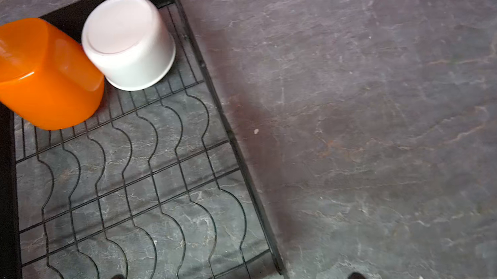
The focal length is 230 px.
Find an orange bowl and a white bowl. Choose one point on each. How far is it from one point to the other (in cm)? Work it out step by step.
Orange bowl: at (38, 73), depth ≈ 24.0 cm
White bowl: at (128, 41), depth ≈ 26.4 cm
Difference across the image ≈ 9.5 cm
Depth difference = 26.4 − 24.0 = 2.4 cm
Straight-line distance = √(difference across the image² + depth difference²) = √(9.5² + 2.4²) = 9.8 cm
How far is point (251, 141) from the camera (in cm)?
29.5
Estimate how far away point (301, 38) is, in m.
0.331
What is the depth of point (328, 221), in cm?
25.8
